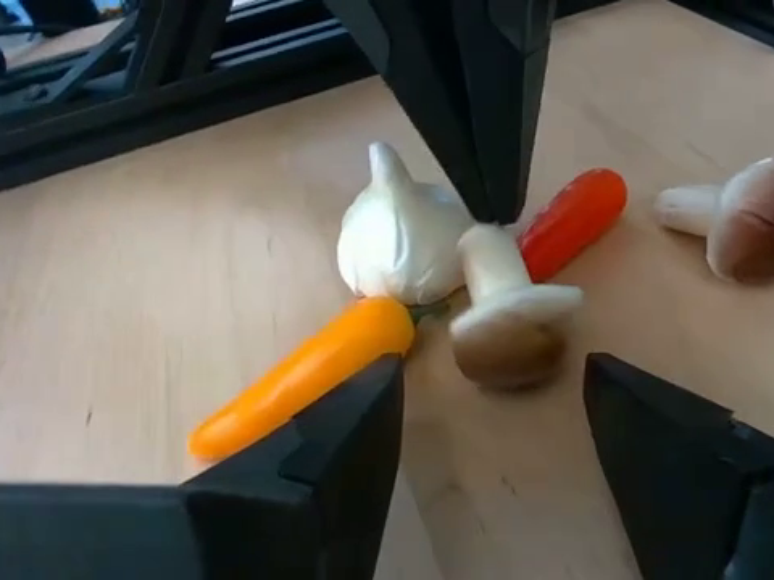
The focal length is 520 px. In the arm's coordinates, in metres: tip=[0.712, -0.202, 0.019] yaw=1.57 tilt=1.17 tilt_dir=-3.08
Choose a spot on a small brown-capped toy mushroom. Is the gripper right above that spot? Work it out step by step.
Small brown-capped toy mushroom: at (503, 314)
Where the gripper would land: (497, 386)
Error right in the image ≈ 0.003 m
Error up in the image ≈ 0.005 m
Image right, in the arm's axes = (cos(yaw), sin(yaw)) = (cos(1.57), sin(1.57)) = (0.001, 1.000)
Image up, in the arm's axes = (-sin(yaw), cos(yaw)) = (-1.000, 0.001)
Move = error right × image right + error up × image up = 0.003 × (0.001, 1.000) + 0.005 × (-1.000, 0.001) = (-0.005, 0.003) m
New position = tip + move = (0.712, -0.202) + (-0.005, 0.003) = (0.707, -0.199) m
Length of the move = √((-0.005)² + 0.003²) = 0.006 m
Lined up (within 0.02 m)? 0.006 < 0.02, so yes
